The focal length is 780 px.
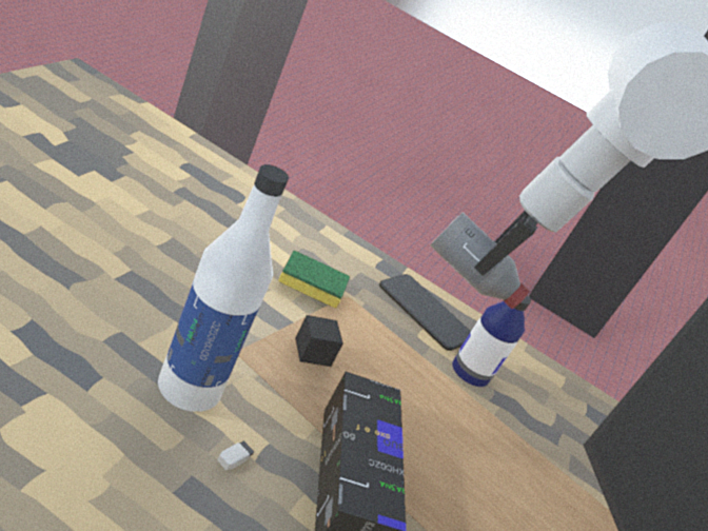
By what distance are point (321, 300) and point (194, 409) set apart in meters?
0.313

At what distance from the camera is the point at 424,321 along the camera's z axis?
3.895 feet

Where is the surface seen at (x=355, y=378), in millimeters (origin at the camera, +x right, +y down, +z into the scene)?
(2, 133, 918)

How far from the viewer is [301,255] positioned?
1.167 m

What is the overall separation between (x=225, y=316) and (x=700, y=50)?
519 mm

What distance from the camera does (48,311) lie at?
906mm

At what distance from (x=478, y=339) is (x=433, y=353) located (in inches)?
3.24

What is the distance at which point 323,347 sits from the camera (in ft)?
3.291

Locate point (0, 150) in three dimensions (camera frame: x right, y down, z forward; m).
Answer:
(-0.519, -0.170, 1.120)

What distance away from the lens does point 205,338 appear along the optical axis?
81.3 centimetres

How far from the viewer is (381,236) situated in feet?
9.150

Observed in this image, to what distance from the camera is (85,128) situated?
1.261 m

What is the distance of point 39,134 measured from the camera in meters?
1.193

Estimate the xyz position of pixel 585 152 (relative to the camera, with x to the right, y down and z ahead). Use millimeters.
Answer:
(242, -119, 833)

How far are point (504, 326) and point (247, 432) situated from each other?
390 millimetres

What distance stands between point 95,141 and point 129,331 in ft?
1.441

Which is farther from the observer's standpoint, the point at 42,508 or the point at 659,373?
the point at 659,373

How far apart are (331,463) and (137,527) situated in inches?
8.43

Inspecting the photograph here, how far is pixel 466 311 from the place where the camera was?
1.275 m
